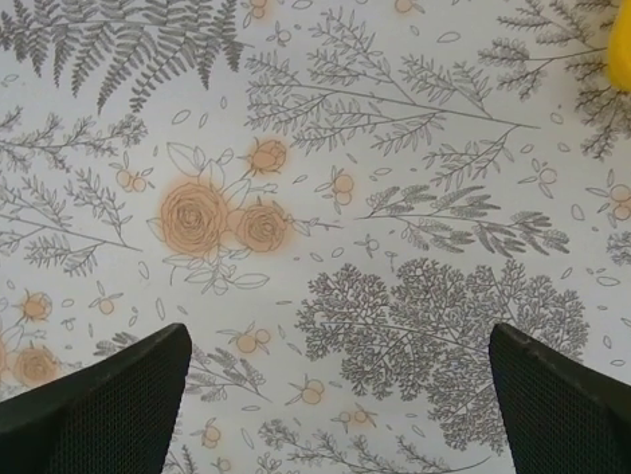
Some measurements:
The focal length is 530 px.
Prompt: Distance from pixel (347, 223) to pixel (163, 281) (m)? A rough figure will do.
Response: That's roughly 0.11 m.

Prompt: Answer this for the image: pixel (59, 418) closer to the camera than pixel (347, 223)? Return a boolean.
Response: true

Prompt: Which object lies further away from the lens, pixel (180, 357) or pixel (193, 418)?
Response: Pixel (193, 418) is further away.

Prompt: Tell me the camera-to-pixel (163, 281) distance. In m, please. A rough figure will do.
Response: 0.31 m from the camera.

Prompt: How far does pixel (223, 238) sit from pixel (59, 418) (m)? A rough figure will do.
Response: Roughly 0.22 m in a straight line.

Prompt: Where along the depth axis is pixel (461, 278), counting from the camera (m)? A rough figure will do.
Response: Close to 0.28 m.

